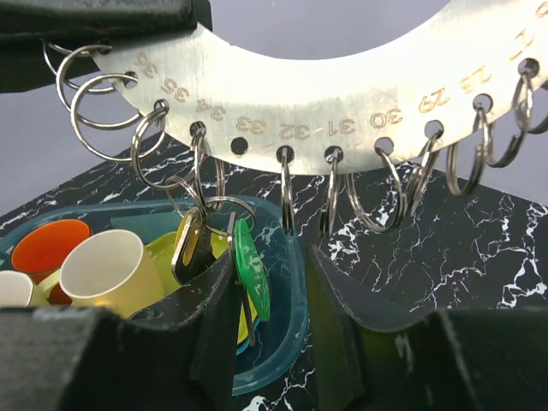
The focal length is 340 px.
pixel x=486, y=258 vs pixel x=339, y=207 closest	Pixel x=486, y=258
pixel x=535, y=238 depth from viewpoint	49.5 cm
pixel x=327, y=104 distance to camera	7.9 cm
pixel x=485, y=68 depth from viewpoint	7.4 cm
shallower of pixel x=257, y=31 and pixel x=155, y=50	Pixel x=155, y=50
